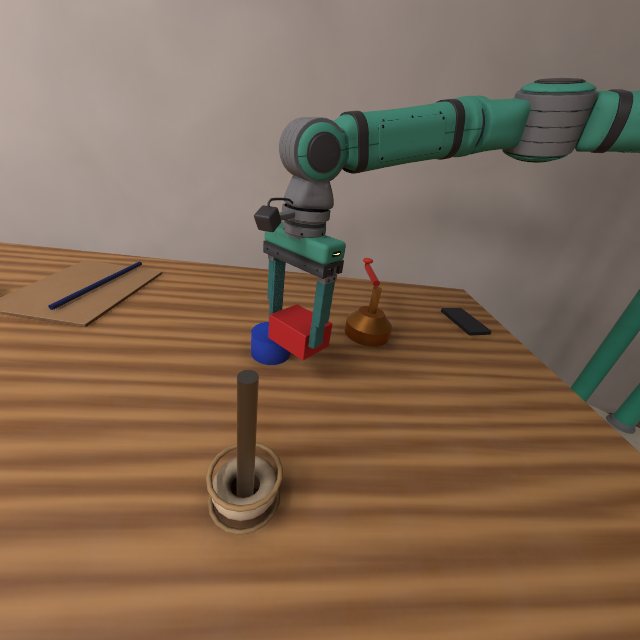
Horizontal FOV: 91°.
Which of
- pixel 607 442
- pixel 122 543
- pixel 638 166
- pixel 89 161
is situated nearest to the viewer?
pixel 122 543

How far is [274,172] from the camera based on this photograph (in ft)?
3.485

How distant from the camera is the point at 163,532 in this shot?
0.338 meters

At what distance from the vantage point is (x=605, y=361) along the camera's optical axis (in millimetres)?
1034

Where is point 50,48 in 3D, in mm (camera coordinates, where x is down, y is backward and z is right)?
(-755, -871, -749)

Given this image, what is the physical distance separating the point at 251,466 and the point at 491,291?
4.331 feet

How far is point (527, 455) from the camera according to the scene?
1.628 feet

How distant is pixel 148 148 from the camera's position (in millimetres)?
1005

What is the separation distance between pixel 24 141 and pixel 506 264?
1.745 meters

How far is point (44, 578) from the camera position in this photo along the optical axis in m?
0.293

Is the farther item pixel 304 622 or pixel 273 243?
pixel 273 243

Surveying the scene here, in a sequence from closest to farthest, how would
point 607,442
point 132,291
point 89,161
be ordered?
point 607,442
point 132,291
point 89,161

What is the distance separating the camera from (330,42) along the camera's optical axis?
2.955 feet

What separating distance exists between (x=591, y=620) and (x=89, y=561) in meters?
0.510

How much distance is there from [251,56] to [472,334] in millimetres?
1000

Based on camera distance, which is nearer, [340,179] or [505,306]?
[340,179]

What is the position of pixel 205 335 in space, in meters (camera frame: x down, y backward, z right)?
(0.033, -0.661, -0.241)

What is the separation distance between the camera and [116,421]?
1.477 feet

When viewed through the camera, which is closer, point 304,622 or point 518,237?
point 304,622

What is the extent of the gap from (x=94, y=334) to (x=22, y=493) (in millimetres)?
328

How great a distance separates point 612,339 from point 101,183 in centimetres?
175.0

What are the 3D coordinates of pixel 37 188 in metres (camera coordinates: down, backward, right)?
(-0.438, -1.044, -0.940)

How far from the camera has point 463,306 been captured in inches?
38.30
